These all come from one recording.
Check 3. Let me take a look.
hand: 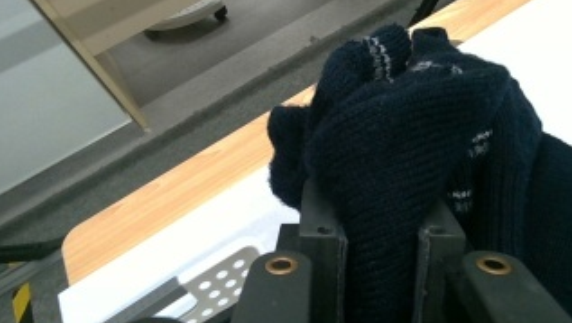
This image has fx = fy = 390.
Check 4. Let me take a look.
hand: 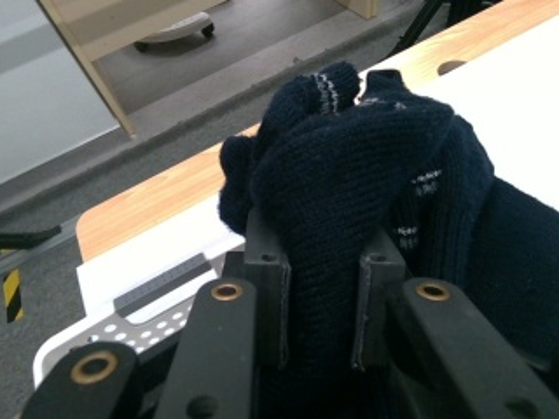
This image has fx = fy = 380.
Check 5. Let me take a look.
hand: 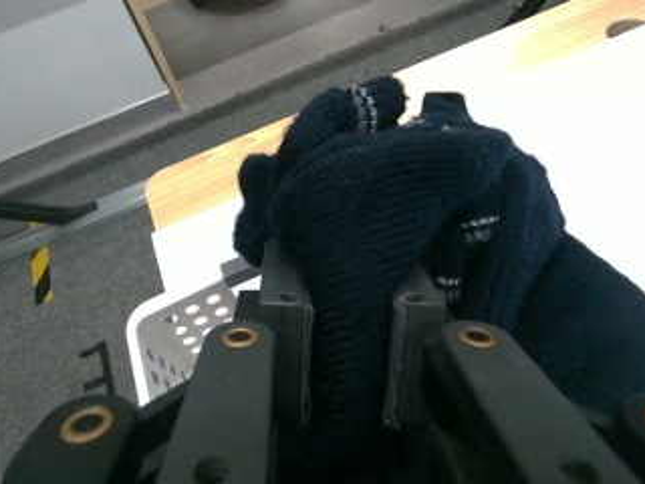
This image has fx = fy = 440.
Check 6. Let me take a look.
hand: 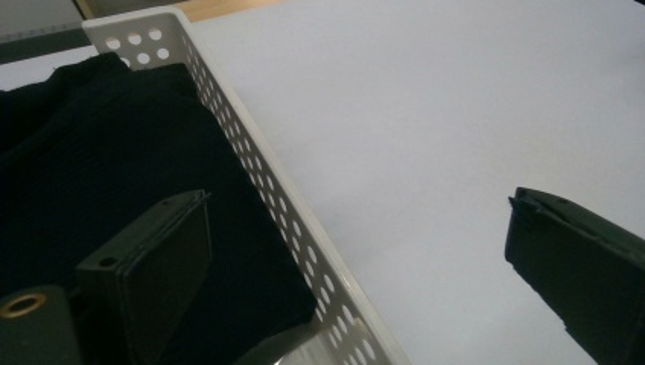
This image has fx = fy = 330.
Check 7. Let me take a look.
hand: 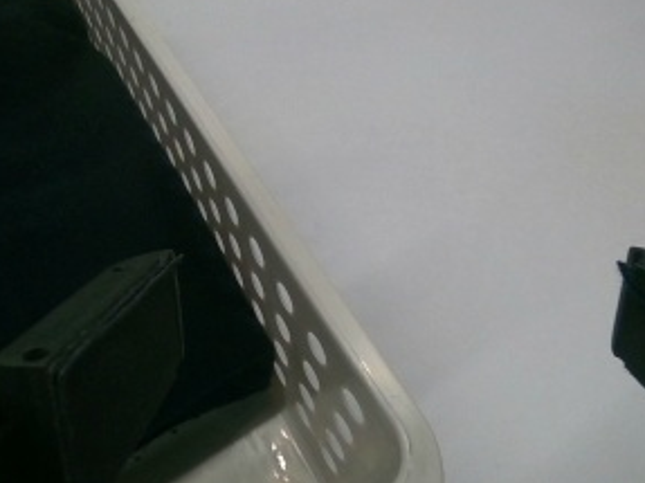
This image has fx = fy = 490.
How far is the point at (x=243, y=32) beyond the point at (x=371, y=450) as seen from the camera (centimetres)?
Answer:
Depth difference is 19.7 centimetres.
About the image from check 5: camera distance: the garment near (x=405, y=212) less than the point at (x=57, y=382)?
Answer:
yes
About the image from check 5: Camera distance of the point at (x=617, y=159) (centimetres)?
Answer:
38.2 centimetres.
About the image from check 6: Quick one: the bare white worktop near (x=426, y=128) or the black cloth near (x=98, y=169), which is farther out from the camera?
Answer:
That would be the bare white worktop.
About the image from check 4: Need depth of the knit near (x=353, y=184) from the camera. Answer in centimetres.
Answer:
The camera is 8.8 centimetres from the knit near (x=353, y=184).
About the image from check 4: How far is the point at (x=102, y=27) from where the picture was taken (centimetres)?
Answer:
Its depth is about 118.6 centimetres.
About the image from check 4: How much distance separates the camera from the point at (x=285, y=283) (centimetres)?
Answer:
That's 8.3 centimetres.
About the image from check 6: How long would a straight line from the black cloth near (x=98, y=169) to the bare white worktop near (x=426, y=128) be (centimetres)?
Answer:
I get 25.7 centimetres.
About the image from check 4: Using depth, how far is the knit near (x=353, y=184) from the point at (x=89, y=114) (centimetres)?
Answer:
It comes to 144.7 centimetres.
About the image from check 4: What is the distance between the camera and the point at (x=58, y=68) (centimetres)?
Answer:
I'd say 117.1 centimetres.
